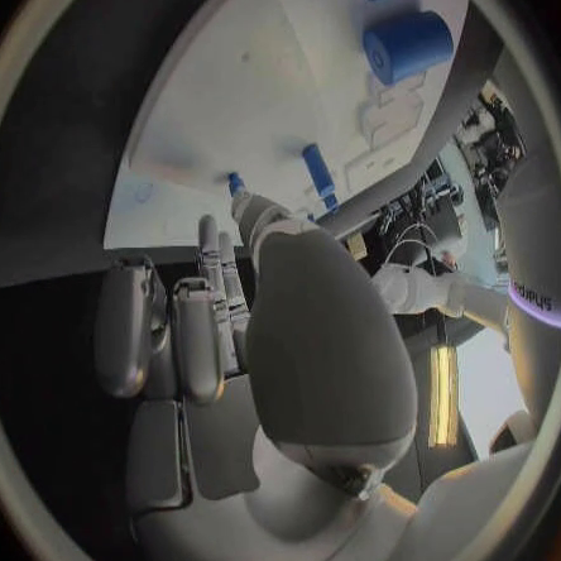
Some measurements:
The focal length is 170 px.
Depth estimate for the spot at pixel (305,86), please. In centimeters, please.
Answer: 8.7 cm
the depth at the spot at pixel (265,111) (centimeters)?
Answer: 9.3 cm
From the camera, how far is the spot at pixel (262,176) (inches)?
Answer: 6.1 in
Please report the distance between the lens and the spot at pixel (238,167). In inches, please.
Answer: 5.0 in
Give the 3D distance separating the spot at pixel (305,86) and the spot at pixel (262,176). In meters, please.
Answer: 0.081 m
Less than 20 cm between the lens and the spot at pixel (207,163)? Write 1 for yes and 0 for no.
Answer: 1
